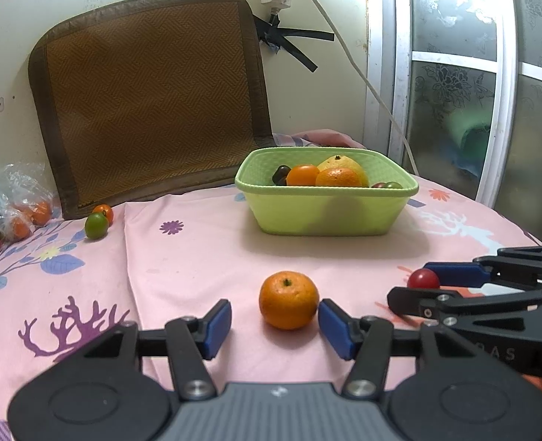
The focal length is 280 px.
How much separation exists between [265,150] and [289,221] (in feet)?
0.526

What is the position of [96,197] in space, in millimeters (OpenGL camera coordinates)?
(-279, 40, -379)

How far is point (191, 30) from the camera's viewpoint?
0.358 meters

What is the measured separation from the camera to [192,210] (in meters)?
0.314

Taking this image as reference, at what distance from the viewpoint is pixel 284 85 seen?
495 mm

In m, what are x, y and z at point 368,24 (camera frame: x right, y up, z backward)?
(0.224, 0.469, -0.505)

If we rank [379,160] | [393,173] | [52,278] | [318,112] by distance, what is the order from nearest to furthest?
[52,278] → [393,173] → [379,160] → [318,112]

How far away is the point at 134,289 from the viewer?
0.187m

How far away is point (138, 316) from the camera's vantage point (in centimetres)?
16.6

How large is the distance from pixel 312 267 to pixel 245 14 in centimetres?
44.5

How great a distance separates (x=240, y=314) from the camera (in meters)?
0.172

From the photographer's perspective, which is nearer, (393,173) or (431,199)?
(393,173)

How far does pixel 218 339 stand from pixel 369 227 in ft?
0.601

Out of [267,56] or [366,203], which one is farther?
[267,56]

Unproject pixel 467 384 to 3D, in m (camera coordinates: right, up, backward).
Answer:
(0.050, -0.040, -0.047)

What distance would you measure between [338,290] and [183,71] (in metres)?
0.399

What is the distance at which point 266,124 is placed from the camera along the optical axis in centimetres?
49.2

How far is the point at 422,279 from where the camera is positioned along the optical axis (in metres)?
0.168

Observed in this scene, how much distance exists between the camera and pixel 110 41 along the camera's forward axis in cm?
30.6

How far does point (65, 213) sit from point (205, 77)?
31.3cm

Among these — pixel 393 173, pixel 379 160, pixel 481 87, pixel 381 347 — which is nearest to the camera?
pixel 381 347

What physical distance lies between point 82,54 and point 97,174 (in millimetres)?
204

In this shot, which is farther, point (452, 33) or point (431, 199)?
point (452, 33)
